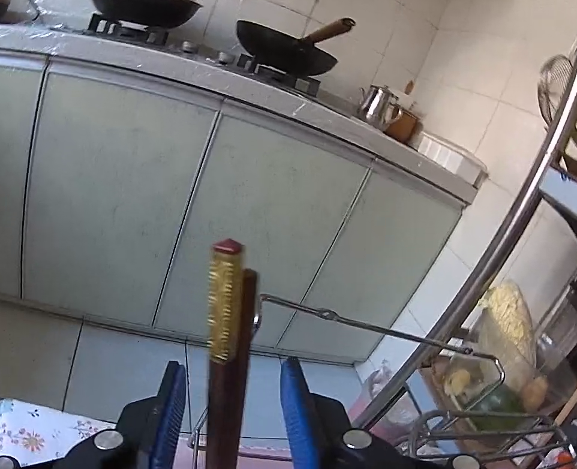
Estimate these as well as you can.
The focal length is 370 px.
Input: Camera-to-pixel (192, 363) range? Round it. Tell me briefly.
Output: Estimated at 101 cm.
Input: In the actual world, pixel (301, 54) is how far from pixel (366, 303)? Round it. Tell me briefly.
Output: I'd say 76 cm.
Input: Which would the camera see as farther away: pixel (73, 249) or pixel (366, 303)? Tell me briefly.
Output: Pixel (366, 303) is deeper.
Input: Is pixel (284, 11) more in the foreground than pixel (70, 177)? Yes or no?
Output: No.
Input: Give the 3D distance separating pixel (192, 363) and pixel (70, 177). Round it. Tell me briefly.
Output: Just about 63 cm.
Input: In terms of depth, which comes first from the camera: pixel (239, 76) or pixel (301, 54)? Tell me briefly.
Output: Pixel (239, 76) is closer to the camera.
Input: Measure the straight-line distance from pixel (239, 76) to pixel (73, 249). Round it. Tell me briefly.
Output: Approximately 57 cm.
